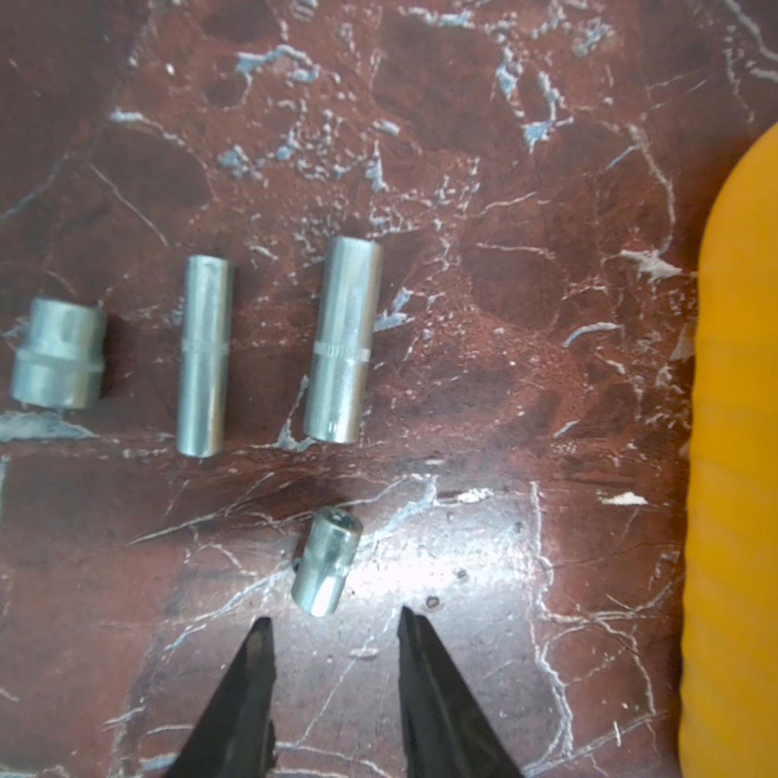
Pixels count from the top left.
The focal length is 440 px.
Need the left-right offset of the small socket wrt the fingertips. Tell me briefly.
Roughly 4 mm to the left.
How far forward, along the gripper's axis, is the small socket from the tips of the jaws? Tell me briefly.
21 mm in the pointing direction.
